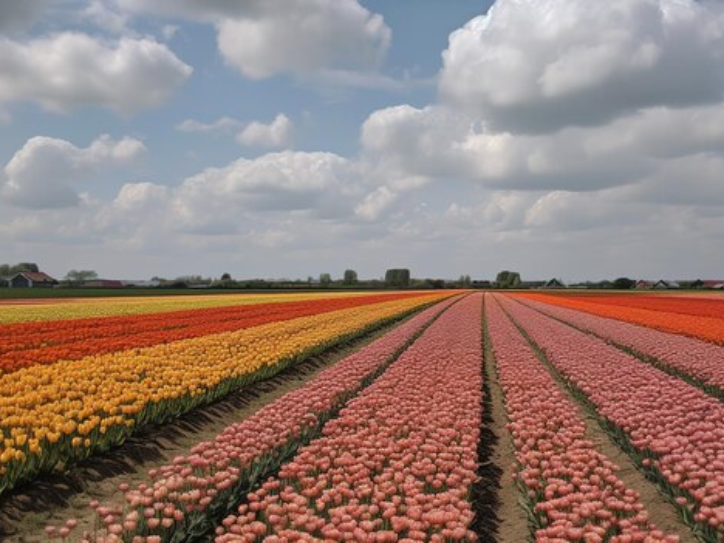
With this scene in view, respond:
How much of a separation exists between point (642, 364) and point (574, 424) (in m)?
7.26

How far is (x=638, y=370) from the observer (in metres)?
14.7

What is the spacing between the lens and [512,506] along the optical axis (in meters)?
7.42

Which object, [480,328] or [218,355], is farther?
[480,328]

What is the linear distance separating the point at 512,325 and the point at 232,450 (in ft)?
77.0

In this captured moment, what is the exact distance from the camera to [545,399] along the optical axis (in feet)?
38.5

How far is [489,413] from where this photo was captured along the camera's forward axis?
12.2 meters

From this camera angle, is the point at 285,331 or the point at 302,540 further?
the point at 285,331

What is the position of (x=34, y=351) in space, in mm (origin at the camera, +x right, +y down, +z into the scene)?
(-7720, 1908, 15320)

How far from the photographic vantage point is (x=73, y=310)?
124 feet

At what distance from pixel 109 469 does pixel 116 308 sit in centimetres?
3387

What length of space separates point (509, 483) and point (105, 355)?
1124 cm

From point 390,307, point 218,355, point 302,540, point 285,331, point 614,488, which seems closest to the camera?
point 302,540

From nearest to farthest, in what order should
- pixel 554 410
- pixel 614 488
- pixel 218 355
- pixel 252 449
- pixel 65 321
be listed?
1. pixel 614 488
2. pixel 252 449
3. pixel 554 410
4. pixel 218 355
5. pixel 65 321

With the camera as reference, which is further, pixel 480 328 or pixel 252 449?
pixel 480 328

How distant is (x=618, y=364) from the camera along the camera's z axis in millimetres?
15850

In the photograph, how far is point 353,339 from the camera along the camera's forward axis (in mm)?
24741

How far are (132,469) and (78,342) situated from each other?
11546 mm

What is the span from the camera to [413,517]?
233 inches

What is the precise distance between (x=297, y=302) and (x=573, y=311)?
21.4 metres

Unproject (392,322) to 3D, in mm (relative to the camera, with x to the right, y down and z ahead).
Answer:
(1603, 2689, 32961)

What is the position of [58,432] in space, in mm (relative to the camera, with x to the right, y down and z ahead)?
(-3767, 2002, 8030)

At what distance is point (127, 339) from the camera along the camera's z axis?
774 inches
